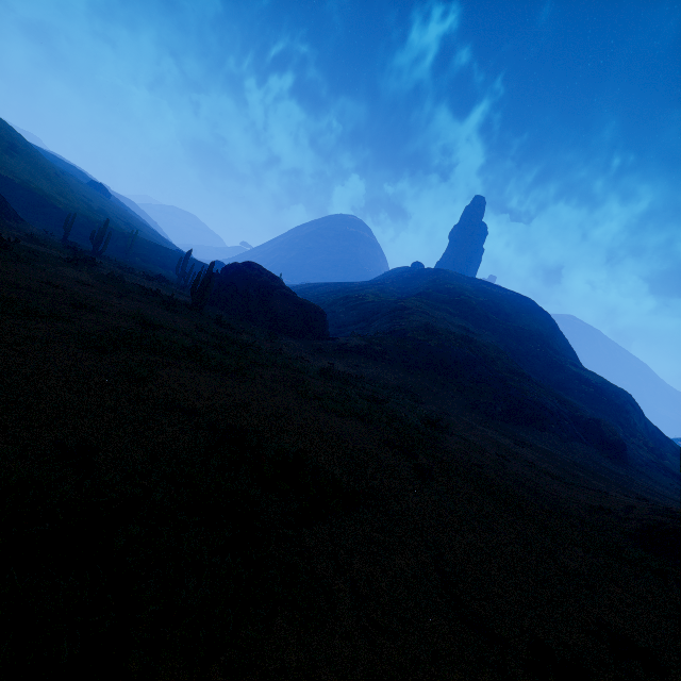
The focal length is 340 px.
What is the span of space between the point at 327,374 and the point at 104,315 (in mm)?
8030

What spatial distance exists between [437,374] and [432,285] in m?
43.3

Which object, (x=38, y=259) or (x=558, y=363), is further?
(x=558, y=363)

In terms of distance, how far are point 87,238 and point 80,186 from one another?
29.8m

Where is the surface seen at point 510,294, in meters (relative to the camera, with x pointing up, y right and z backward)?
(9.90, 36.29, -72.81)

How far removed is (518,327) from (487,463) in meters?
55.8

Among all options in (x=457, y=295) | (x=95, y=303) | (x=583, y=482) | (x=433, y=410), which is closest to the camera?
(x=95, y=303)

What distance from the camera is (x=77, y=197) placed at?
62.8 metres

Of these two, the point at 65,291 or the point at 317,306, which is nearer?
the point at 65,291

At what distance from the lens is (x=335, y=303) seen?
5769 cm

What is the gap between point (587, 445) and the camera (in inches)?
1144

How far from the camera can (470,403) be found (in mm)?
24891

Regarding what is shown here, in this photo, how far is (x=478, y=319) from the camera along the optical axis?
185 ft

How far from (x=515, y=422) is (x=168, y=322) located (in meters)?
25.3

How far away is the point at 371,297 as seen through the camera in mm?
59594

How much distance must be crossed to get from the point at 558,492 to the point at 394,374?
14655 mm

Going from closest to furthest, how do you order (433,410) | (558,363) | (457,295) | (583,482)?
(583,482) < (433,410) < (558,363) < (457,295)

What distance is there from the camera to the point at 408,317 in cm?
4128

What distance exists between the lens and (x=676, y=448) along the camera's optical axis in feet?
175

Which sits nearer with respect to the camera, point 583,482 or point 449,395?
point 583,482

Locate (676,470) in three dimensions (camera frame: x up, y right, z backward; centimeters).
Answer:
(-1510, 3888, -3944)

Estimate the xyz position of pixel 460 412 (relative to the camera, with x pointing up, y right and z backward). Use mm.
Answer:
(-4420, 7366, -20953)

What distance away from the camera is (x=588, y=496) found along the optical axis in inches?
412
